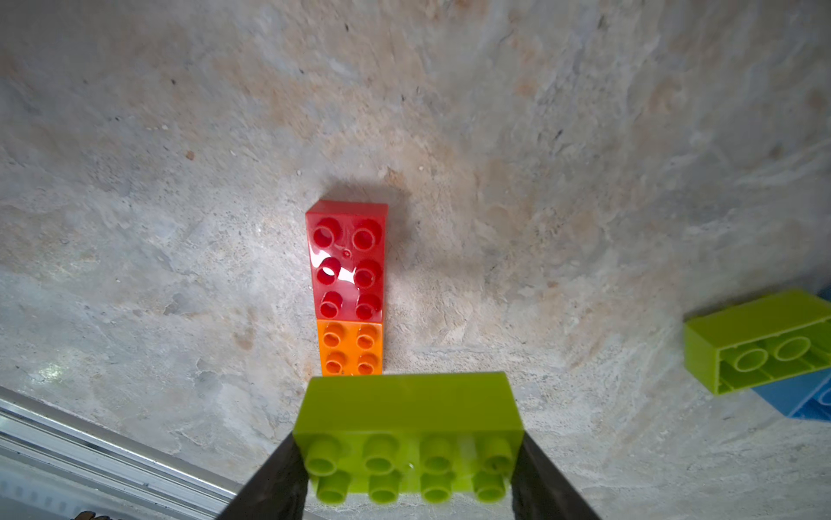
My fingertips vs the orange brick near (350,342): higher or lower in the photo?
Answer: Lower.
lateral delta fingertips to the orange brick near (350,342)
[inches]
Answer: Left 1in.
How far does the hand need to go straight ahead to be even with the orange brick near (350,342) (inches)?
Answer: 2in.
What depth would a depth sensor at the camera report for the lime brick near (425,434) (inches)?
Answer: 3in.
